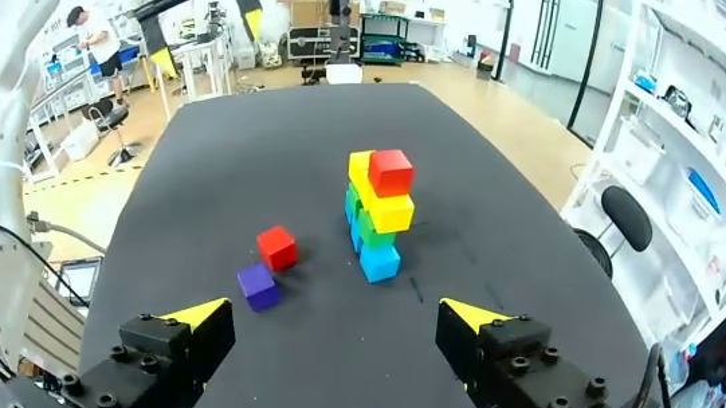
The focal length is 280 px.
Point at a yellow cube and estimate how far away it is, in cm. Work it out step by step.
Position in the image: (392, 214)
Edges: (371, 216), (412, 212)
Span in pixels = √((412 - 371)² + (216 - 212)²) = 41 px
True span ≈ 3.6 cm
Distance = focal length · true span / span in pixels = 280 · 3.6 / 41 = 24.6 cm
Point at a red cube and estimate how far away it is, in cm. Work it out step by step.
Position in the image: (278, 250)
Edges: (269, 229), (288, 267)
Span in pixels = √((288 - 269)² + (267 - 229)²) = 42 px
True span ≈ 4.3 cm
Distance = focal length · true span / span in pixels = 280 · 4.3 / 42 = 28.7 cm
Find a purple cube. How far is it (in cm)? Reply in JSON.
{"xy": [261, 290], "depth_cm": 23.6}
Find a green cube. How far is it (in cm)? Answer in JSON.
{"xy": [373, 239], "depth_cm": 26.6}
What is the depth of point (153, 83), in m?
2.978
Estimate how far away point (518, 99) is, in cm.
308.9
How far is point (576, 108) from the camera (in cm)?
236.7
